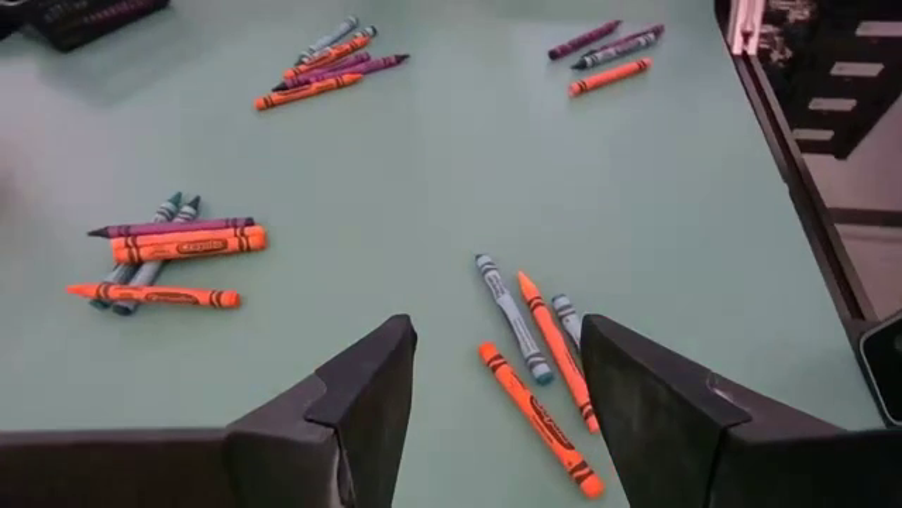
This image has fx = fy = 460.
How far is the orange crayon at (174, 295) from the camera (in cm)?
26.1
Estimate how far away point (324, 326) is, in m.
0.252
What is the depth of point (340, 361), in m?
0.079
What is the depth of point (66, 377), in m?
0.240
